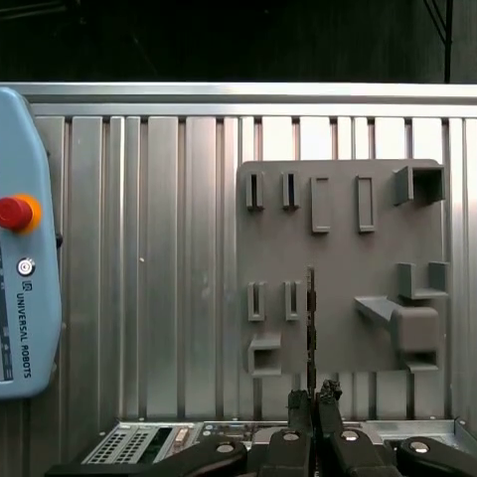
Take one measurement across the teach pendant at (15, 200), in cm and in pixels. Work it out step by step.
Physical size ≈ 28.9 cm
Edge pixels: (15, 90), (15, 397)
Size in pixels = 397 − 90 = 307 px
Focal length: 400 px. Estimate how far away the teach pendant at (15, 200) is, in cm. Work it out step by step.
Depth = focal length × physical size / size in pixels = 400 × 28.9 / 307 = 37.7 cm
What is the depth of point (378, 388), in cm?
40.6
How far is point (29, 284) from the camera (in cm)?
36.4
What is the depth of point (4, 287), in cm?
36.7
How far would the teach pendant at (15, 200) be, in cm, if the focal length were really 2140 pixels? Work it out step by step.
Depth = focal length × physical size / size in pixels = 2140 × 28.9 / 307 = 201.5 cm
